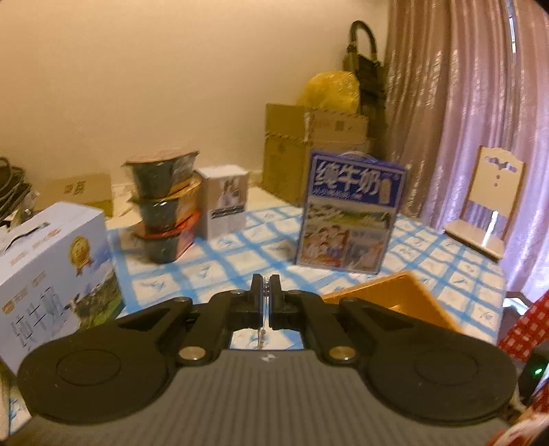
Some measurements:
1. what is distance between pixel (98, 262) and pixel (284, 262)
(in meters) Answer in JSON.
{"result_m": 0.427}
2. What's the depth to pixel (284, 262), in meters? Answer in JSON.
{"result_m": 0.627}
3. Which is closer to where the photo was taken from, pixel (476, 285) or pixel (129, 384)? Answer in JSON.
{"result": "pixel (129, 384)"}
